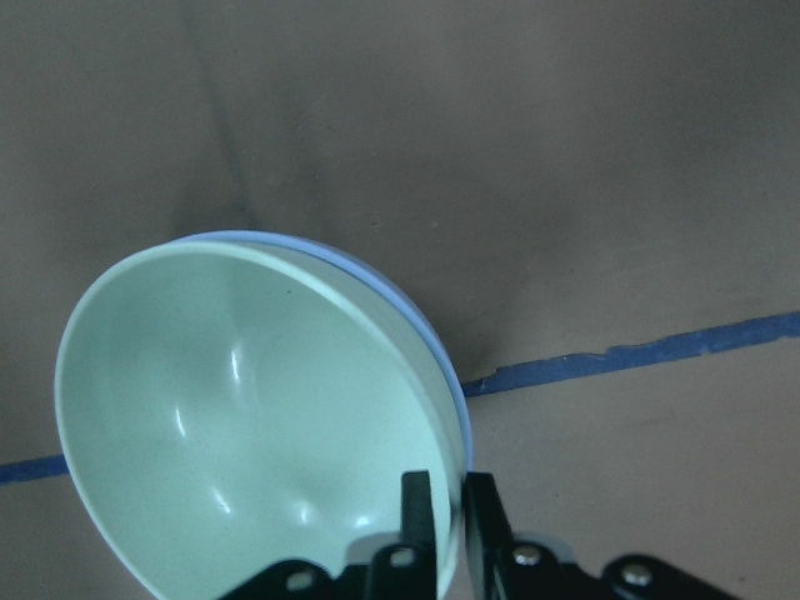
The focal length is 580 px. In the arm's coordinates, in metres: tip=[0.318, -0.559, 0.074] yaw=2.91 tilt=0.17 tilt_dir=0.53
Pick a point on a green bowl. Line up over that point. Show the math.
Green bowl: at (238, 424)
Spot straight below the gripper: (452, 454)
Offset right in the image ~ -0.085 m
Offset up in the image ~ -0.002 m
Image right, in the arm's axes = (cos(yaw), sin(yaw)) = (cos(2.91), sin(2.91)) = (-0.973, 0.230)
Image up, in the arm's axes = (-sin(yaw), cos(yaw)) = (-0.230, -0.973)
Move = offset right * image right + offset up * image up = -0.085 * (-0.973, 0.230) + (-0.002) * (-0.230, -0.973) = (0.083, -0.018) m
Goal = tip + move = (0.318, -0.559) + (0.083, -0.018) = (0.401, -0.577) m
Distance to move = sqrt(0.083**2 + (-0.018)**2) = 0.085 m
Lined up before the move (within 0.02 m)? 0.085 >= 0.02, so no
